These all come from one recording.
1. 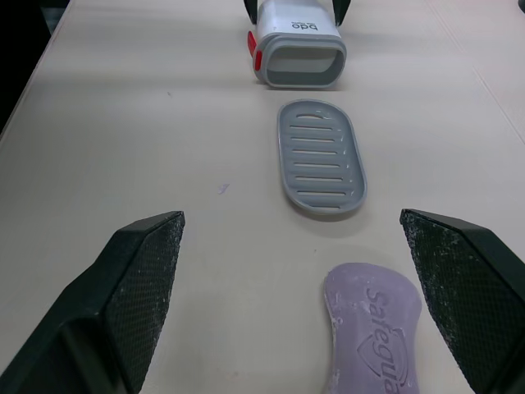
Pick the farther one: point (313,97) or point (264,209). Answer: Point (313,97).
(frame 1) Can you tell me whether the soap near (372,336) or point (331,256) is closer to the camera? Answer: The soap near (372,336).
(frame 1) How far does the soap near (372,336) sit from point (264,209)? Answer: 93 mm.
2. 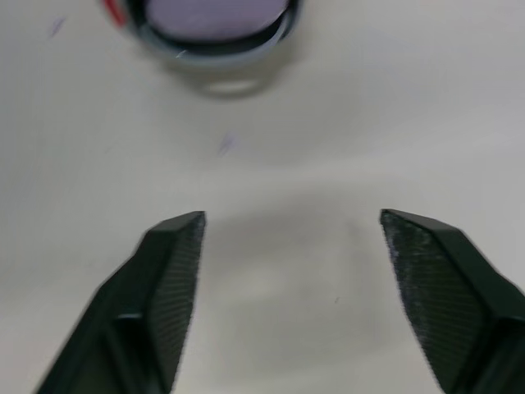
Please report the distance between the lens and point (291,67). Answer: 149 mm.
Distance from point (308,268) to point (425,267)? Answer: 56 mm.
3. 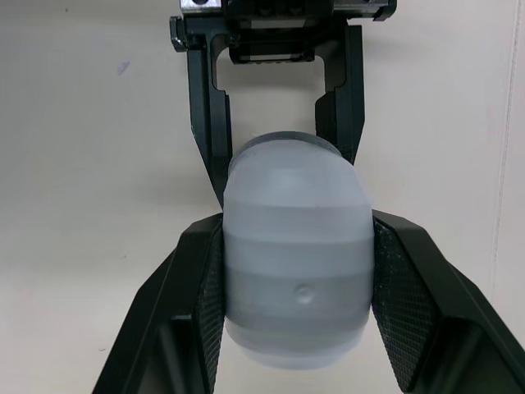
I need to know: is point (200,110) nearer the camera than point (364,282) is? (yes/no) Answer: No.
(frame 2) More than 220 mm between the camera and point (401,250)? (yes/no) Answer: No.
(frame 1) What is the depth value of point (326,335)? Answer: 158 mm.
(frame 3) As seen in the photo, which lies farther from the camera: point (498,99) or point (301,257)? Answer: Point (498,99).
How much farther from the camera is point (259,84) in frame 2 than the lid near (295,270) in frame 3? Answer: 72 mm.
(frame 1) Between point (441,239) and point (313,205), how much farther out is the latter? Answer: 116 mm.
